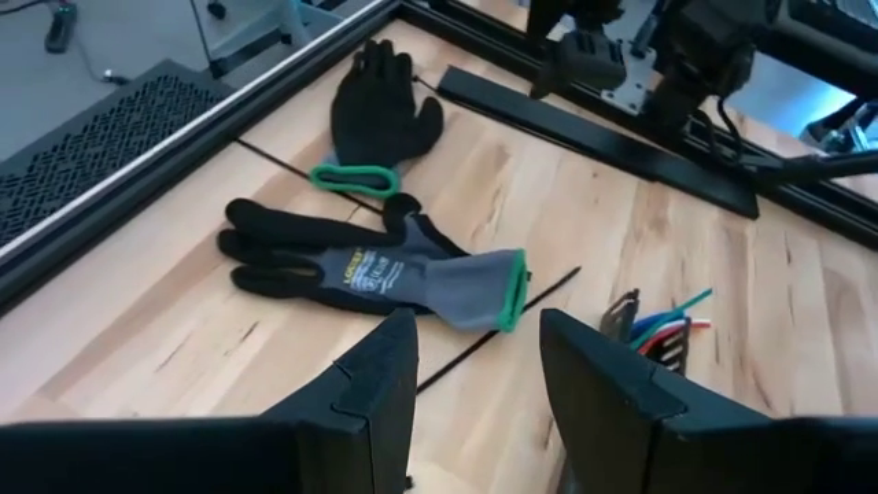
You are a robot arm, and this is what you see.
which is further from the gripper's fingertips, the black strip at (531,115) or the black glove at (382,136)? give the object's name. The black strip
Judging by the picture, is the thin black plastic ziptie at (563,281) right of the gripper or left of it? Right
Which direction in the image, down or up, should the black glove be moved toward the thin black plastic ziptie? Down
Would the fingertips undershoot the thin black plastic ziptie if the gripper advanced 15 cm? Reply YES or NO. YES
